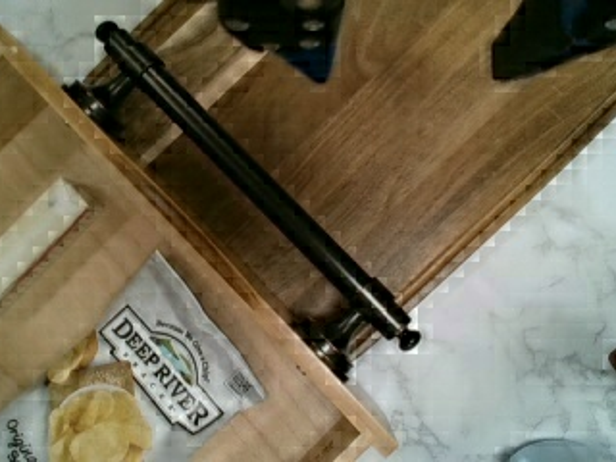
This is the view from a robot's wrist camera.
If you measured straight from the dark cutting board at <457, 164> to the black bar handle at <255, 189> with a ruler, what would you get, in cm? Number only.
16.5
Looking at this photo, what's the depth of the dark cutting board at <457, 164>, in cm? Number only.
45.6
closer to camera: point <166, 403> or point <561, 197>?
point <166, 403>
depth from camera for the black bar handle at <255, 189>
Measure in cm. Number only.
39.0
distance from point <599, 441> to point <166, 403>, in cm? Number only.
31.9
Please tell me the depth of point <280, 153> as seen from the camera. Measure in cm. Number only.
46.4
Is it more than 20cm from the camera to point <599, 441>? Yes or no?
Yes
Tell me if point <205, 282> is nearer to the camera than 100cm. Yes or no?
Yes
